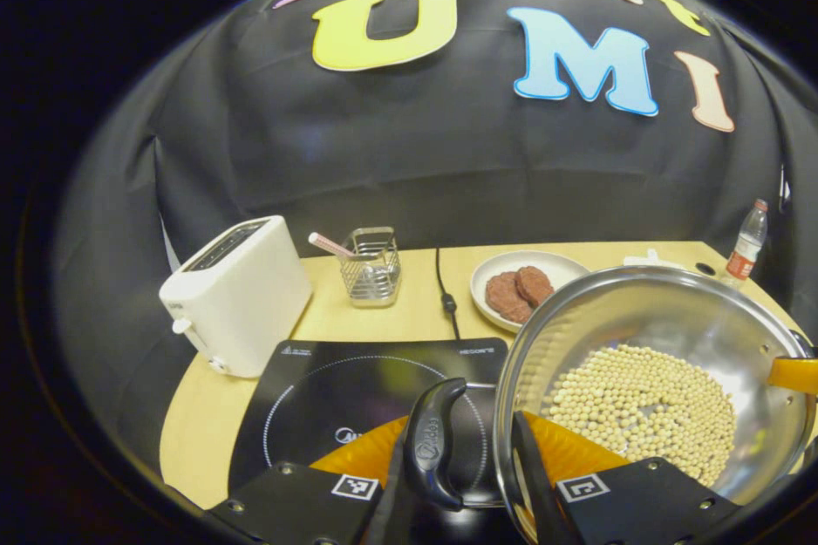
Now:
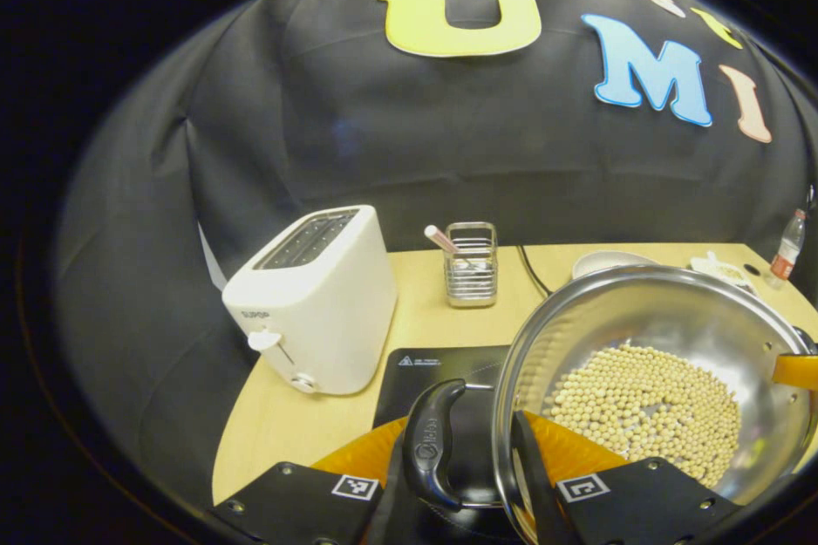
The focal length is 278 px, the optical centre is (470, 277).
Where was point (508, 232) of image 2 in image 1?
[429, 235]
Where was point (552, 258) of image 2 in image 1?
[464, 260]
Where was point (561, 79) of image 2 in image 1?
[481, 78]
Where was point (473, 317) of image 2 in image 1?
[371, 316]
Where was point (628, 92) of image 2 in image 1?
[553, 85]
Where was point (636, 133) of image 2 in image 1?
[565, 127]
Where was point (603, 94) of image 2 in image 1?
[524, 89]
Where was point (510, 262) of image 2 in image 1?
[422, 264]
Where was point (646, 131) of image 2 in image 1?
[577, 124]
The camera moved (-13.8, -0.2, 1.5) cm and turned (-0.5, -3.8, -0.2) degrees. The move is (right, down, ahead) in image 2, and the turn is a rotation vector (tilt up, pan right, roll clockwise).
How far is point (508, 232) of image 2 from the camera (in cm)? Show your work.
Same point in image 1: (429, 235)
Lens distortion: small
With the camera's turn undone = (429, 235) rotated by (0.5, 3.8, 0.2) degrees = (448, 233)
Disparity in x = 448 − 508 = -60 px
Pixels from centre = 448 − 470 = -22 px
Depth = (focal length × move right − pixels from centre × move ahead) ÷ disparity = (278 × (-13.8) − (-22) × 1.5) ÷ (-60) = (-3836.4 − (-33)) ÷ (-60) = -3803.4 ÷ (-60) = 63.4 cm
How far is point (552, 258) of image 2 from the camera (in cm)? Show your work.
Same point in image 1: (464, 260)
Lens distortion: small
With the camera's turn undone = (464, 260) rotated by (0.5, 3.8, 0.2) degrees = (483, 258)
Disparity in x = 483 − 552 = -69 px
Pixels from centre = 483 − 470 = 13 px
Depth = (focal length × move right − pixels from centre × move ahead) ÷ disparity = (278 × (-13.8) − 13 × 1.5) ÷ (-69) = (-3836.4 − 19.5) ÷ (-69) = -3855.9 ÷ (-69) = 55.9 cm
